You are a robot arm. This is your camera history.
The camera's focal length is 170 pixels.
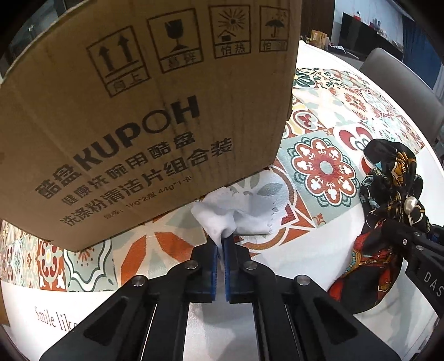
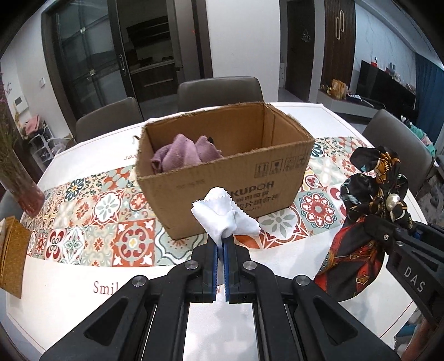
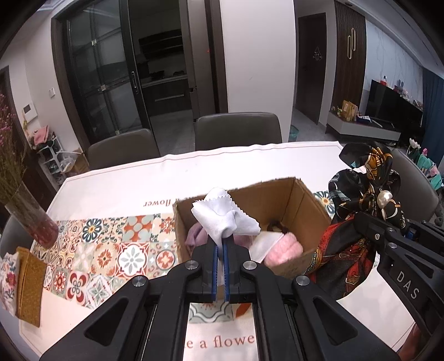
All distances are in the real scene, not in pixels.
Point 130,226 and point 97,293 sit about 225 mm from each other.
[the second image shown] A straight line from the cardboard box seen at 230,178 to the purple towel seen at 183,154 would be 109 mm long.
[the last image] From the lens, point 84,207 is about 498 mm away.
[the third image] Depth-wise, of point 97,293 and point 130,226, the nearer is point 97,293.
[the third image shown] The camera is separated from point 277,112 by 1379 mm.
